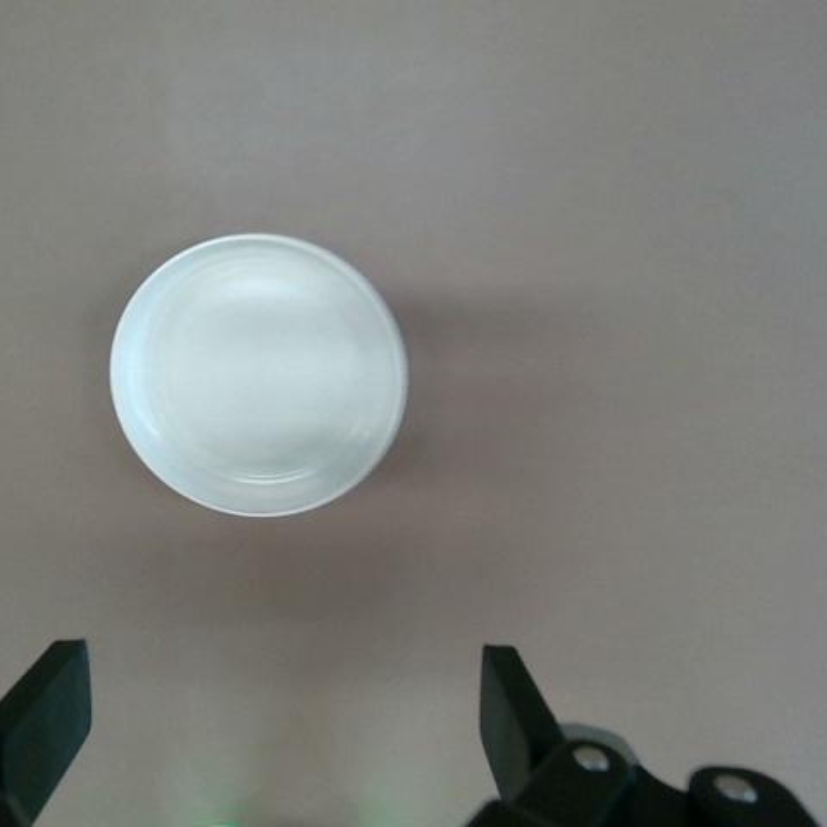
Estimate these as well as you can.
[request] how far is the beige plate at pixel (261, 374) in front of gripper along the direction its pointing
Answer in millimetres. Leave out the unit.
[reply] 318
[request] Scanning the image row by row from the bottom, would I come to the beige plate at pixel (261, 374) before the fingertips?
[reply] no
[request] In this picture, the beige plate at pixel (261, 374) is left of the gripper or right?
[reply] left
